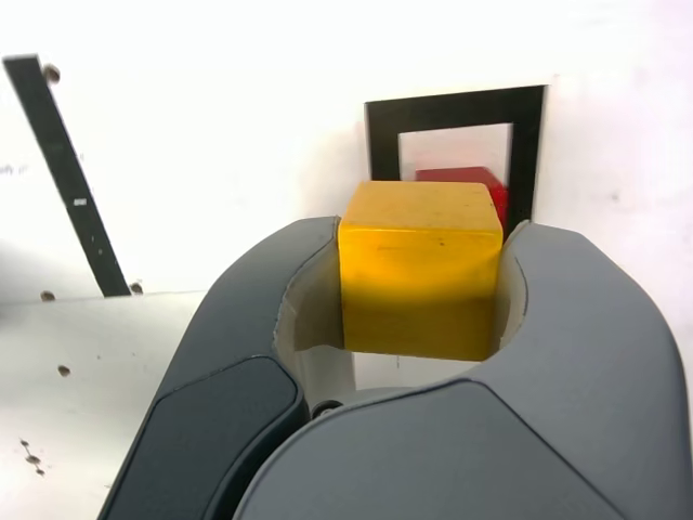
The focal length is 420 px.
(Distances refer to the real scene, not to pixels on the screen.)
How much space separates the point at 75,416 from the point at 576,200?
40.6cm

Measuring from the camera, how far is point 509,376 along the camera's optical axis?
6.3 cm

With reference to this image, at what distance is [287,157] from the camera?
244mm

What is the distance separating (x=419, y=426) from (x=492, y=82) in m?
0.215

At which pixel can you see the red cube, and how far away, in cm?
(456,174), 23.7 cm

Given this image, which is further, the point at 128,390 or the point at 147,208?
the point at 128,390

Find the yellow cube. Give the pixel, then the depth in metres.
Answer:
(420,268), 0.104 metres

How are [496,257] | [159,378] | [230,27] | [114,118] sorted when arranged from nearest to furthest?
1. [496,257]
2. [230,27]
3. [114,118]
4. [159,378]

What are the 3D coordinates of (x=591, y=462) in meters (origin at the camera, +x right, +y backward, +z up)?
(0.031, -0.051, -0.025)

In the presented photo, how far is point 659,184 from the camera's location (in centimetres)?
24.7

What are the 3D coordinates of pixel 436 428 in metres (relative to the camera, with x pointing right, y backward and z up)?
(0.013, -0.057, -0.023)

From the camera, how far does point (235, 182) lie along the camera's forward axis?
0.252m

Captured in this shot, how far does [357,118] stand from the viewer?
234 mm

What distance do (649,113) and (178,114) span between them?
0.260m

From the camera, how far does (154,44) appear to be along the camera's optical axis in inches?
8.62

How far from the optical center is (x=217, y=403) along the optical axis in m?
0.069

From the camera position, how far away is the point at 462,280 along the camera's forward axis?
10.4 cm

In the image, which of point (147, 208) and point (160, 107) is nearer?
point (160, 107)

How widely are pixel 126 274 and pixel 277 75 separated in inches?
6.48
